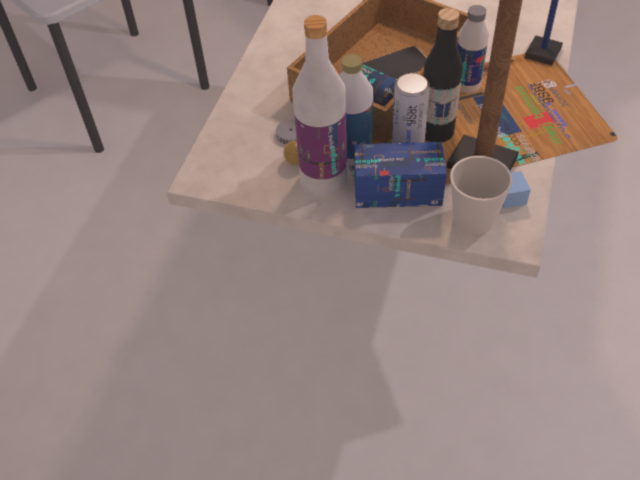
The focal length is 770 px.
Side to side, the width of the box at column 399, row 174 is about 4 in.
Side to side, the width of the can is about 2 in.
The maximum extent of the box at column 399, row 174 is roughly 5 in.
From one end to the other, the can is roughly 4 in.
